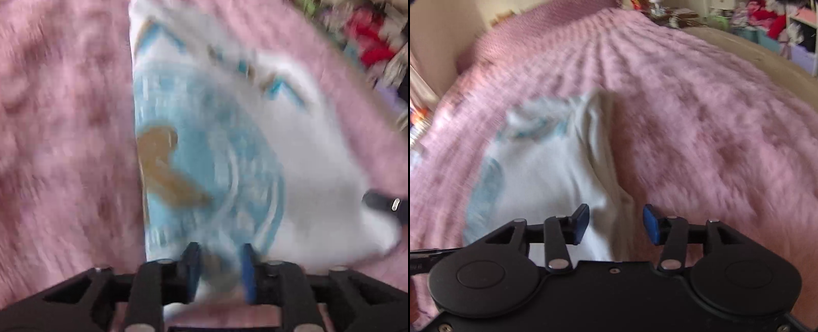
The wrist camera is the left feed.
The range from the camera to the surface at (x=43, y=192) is 0.152 m.
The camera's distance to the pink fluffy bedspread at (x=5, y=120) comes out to 0.164 m.
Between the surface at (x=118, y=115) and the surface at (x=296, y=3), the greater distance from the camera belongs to the surface at (x=296, y=3).
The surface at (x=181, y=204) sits 0.161 m from the camera.
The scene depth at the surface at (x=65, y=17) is 0.254 m.
